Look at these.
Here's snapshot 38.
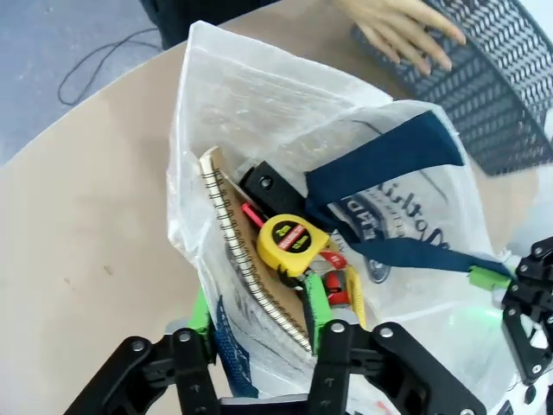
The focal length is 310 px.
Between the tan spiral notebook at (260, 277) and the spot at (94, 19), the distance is 1441 mm.
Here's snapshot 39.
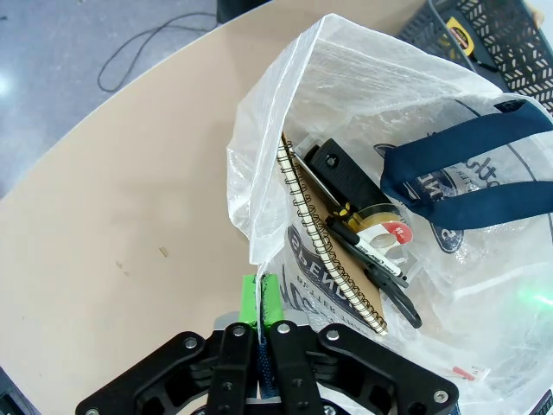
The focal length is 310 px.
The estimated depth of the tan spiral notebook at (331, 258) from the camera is 200 mm.
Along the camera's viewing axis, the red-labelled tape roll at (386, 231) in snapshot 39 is 271 mm out.
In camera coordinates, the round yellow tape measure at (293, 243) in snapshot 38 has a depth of 256 mm.
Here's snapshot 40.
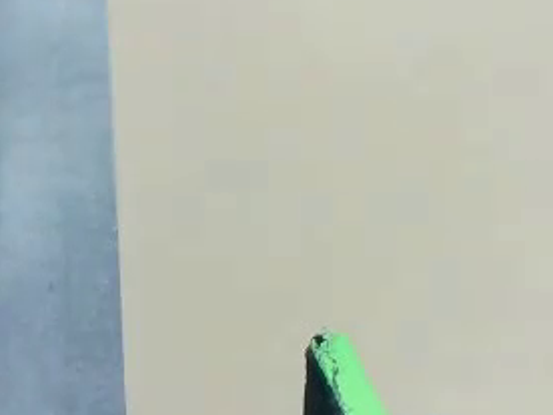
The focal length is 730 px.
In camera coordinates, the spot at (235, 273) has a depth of 443 mm.
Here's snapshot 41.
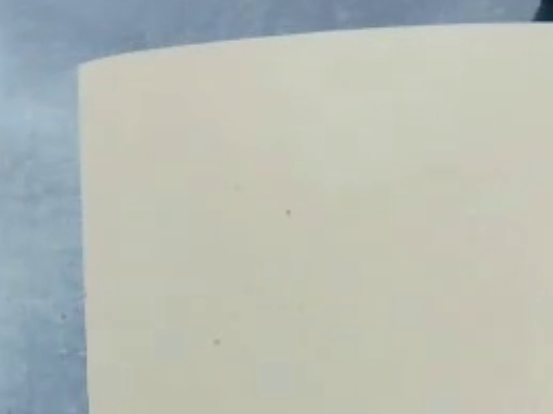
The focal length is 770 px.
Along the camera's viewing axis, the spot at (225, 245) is 467 mm out.
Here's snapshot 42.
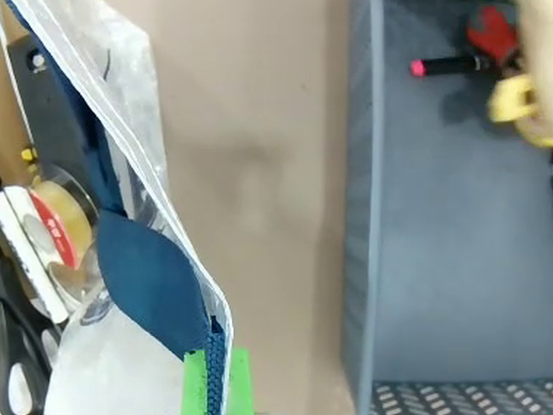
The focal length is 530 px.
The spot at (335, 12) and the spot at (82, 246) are 244 mm apart.
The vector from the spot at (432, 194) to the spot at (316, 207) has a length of 86 mm.
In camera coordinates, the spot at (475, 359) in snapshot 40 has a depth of 423 mm.
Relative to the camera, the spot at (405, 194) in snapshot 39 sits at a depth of 270 mm.
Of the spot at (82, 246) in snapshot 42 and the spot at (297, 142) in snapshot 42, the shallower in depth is the spot at (82, 246) in snapshot 42.
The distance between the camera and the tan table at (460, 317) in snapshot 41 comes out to 449 mm.
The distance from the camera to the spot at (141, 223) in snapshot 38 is 333 mm.
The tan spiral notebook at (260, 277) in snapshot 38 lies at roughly 221 mm from the camera.
